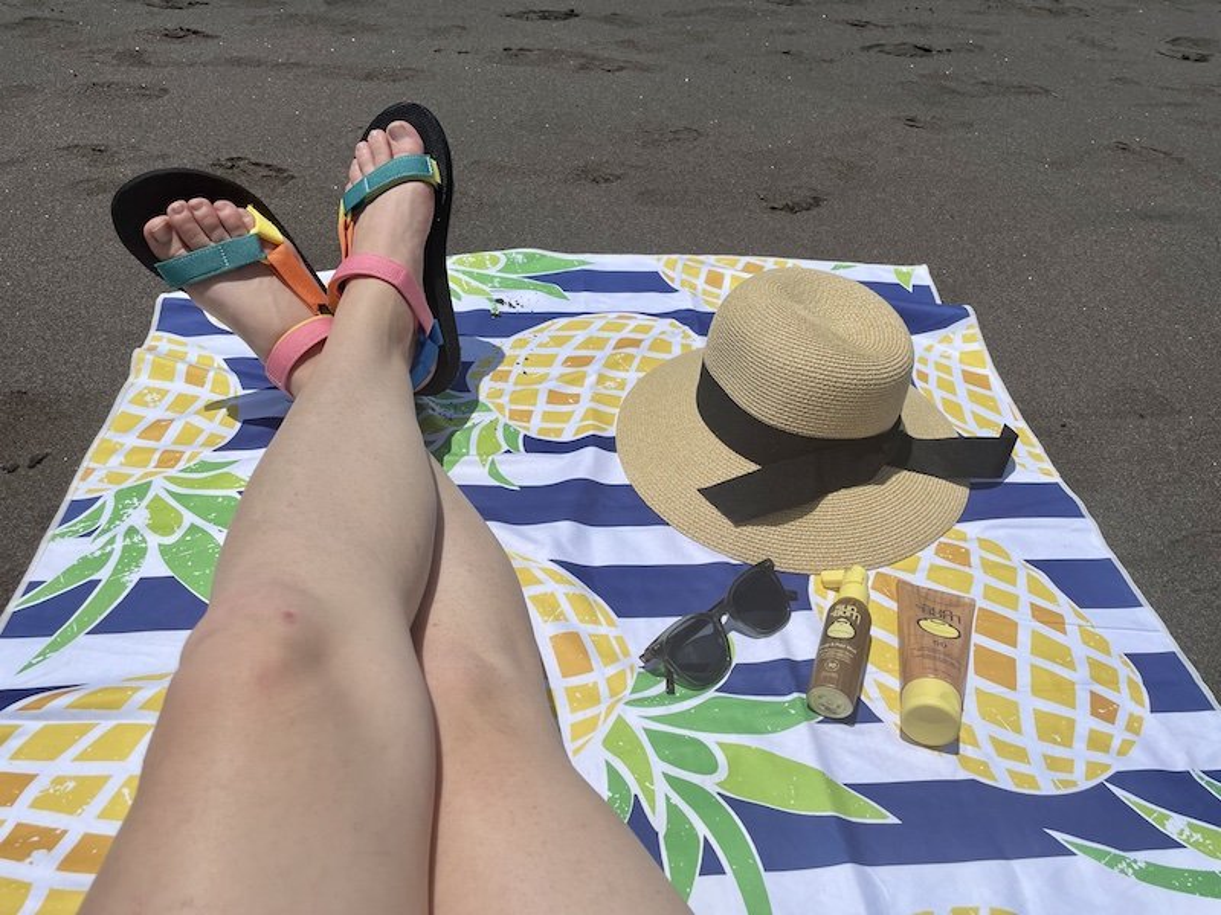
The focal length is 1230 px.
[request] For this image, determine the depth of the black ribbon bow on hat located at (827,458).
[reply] The depth is 100.5 cm.
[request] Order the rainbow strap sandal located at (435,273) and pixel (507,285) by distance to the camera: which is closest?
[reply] the rainbow strap sandal located at (435,273)
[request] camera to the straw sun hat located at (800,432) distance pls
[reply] Approximately 98.9 cm.
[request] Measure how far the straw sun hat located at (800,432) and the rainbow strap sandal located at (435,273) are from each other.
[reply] I get 40.0 cm.
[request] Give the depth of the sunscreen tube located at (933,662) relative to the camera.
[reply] The depth is 93.4 cm.
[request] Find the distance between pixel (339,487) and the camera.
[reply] Somewhere near 81.6 cm.
